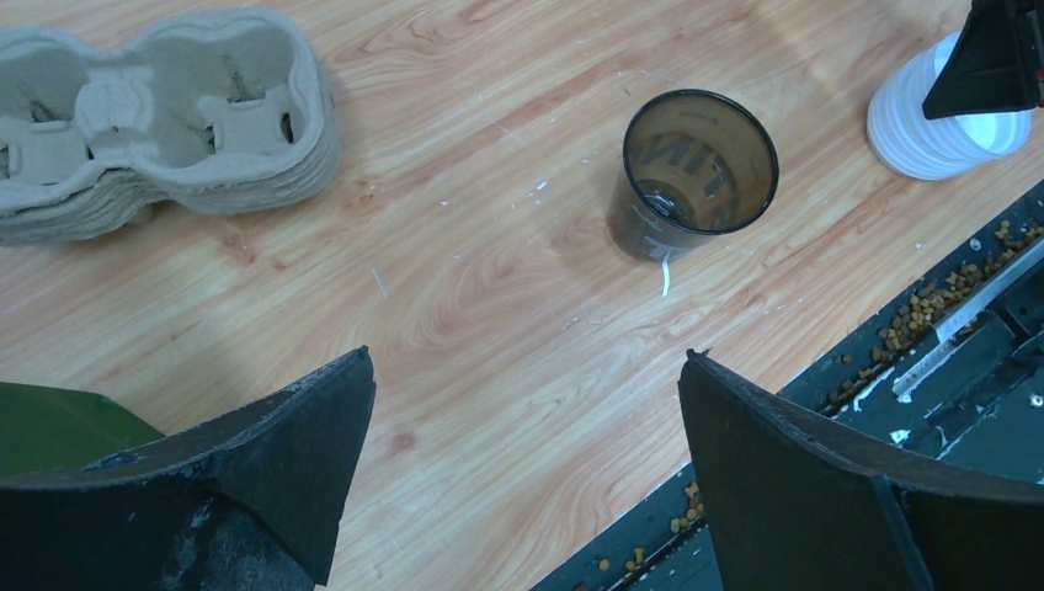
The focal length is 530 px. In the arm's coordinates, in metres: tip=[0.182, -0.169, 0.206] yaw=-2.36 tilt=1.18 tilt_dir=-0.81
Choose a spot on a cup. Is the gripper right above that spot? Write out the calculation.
Cup: at (697, 181)
Going straight down, the gripper lands at: (504, 414)
Gap right in the image ≈ 0.125 m
Gap up in the image ≈ 0.155 m
Image right, in the arm's axes = (cos(yaw), sin(yaw)) = (cos(-2.36), sin(-2.36)) = (-0.710, -0.704)
Image up, in the arm's axes = (-sin(yaw), cos(yaw)) = (0.704, -0.710)
Move = gap right × image right + gap up × image up = 0.125 × (-0.710, -0.704) + 0.155 × (0.704, -0.710) = (0.020, -0.198) m
Goal = tip + move = (0.182, -0.169) + (0.020, -0.198) = (0.202, -0.367) m
Distance to move = √(0.020² + (-0.198)²) = 0.199 m
Lined up (within 0.02 m)? 0.199 ≥ 0.02, so no
